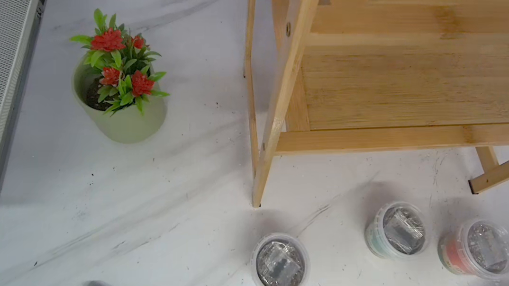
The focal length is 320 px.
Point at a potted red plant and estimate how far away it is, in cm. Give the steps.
Location: (115, 79)
Opposite edges: (83, 107), (150, 48)
Apparent span = √((150 - 83)² + (107 - 48)²) = 89 px
Actual span ≈ 11.5 cm
Depth = focal length × actual span / apparent span = 320 × 11.5 / 89 = 41.3 cm
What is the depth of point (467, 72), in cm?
35.6
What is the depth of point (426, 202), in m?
0.480
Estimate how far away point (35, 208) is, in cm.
43.6
